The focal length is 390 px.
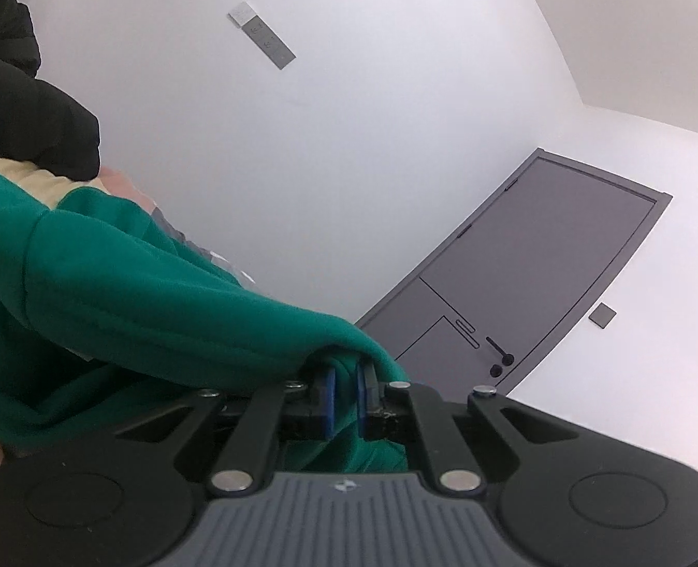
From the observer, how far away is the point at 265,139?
63.84 inches

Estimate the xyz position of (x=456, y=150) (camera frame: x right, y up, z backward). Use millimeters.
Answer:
(574, 707, -1937)

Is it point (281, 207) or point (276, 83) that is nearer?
point (276, 83)

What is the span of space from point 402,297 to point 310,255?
583mm

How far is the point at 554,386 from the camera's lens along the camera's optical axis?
1.322 m

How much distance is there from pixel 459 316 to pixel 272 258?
95.5 cm

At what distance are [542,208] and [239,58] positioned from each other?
1.677 metres

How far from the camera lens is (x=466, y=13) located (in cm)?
158.8

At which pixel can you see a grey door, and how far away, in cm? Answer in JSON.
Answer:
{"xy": [529, 271], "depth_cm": 171.3}

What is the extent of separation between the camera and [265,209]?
5.808 ft

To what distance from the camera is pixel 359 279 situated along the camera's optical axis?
2.097 m

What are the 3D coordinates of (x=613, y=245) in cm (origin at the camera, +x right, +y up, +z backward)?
(120.9, 17.6, -147.9)

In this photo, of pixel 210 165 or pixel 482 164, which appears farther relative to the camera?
pixel 482 164

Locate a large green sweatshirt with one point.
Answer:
(105, 281)

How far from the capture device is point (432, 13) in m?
1.550

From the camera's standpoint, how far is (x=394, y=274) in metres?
2.154

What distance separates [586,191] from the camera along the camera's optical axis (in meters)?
1.750

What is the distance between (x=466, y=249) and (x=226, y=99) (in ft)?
4.741

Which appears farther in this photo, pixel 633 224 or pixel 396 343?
pixel 396 343
